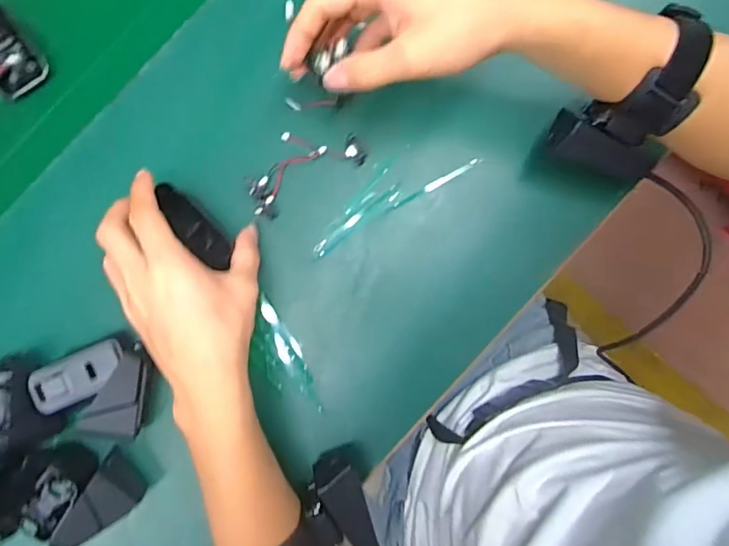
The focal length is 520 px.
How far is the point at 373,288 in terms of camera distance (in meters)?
0.41

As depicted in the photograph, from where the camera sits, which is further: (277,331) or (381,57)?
(277,331)

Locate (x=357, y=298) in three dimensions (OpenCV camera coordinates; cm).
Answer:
(-0.5, 2.0, 41.0)

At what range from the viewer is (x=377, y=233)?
0.41 m

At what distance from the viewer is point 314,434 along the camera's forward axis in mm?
399

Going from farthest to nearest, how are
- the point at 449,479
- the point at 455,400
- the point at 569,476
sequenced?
the point at 455,400 → the point at 449,479 → the point at 569,476

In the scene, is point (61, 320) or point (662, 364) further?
point (662, 364)

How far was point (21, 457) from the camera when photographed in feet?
1.19

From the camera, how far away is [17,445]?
362mm

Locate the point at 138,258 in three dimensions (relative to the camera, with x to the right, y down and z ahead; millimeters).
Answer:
(-144, -9, 331)

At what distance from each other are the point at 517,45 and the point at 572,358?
33.3cm

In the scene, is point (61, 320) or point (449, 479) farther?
point (449, 479)

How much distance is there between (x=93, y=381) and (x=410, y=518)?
0.32 meters

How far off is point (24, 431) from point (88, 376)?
53 millimetres

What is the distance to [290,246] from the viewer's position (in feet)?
1.34

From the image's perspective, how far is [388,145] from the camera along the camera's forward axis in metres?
0.41

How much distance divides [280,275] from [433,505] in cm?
26.3

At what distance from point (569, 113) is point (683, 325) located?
100.1 centimetres

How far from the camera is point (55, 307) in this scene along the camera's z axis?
415 millimetres

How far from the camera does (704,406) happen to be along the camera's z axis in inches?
42.20

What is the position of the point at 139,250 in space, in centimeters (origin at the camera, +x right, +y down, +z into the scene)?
(-14.4, -1.5, 33.5)

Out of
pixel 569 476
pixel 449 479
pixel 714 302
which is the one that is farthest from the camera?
pixel 714 302

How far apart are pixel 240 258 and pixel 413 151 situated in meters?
0.16
